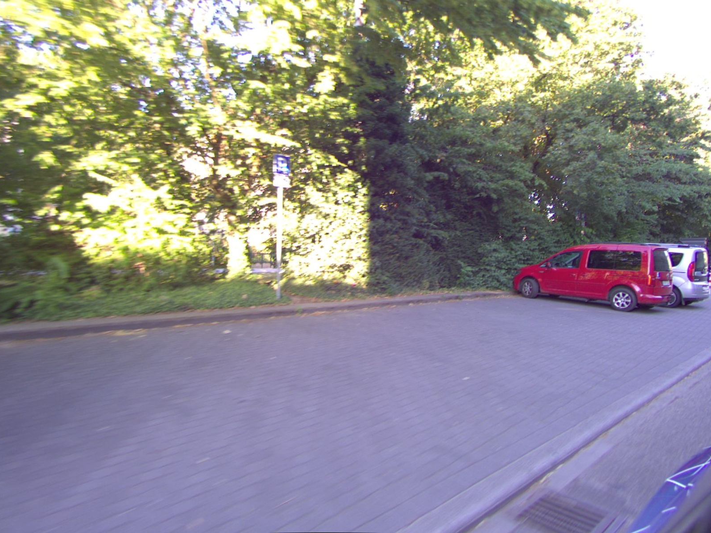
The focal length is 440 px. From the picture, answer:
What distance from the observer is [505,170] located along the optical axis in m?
15.2

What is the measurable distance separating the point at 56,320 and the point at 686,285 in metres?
16.2

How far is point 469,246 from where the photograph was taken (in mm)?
15132

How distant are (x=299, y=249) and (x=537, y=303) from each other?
674 centimetres

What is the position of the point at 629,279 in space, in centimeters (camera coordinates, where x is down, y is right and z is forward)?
(33, 740, 1250)

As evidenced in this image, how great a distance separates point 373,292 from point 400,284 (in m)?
1.20

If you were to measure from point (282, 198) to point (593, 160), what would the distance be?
9.83 m

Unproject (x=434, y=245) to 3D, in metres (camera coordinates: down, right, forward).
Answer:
(-0.66, 2.56, 14.53)

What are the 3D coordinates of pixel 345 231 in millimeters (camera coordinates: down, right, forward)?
(-857, -268, 11157)

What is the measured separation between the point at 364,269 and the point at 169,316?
18.3 ft

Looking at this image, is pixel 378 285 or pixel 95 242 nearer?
pixel 95 242

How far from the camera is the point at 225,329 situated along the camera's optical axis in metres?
7.07

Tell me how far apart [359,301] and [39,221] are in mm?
7089

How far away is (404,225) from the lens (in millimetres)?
13627

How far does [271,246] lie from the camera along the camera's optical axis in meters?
14.2

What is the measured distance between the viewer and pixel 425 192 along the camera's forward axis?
12.8m

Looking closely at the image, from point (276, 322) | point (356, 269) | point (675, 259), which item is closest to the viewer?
point (276, 322)

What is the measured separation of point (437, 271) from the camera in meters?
14.3

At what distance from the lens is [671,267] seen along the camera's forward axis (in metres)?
12.5

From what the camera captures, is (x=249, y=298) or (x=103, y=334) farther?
(x=249, y=298)

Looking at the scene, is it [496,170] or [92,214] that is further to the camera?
[496,170]

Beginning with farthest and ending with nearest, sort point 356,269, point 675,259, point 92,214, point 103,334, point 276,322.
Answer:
point 675,259, point 356,269, point 92,214, point 276,322, point 103,334

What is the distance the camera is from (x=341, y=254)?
11.4 m
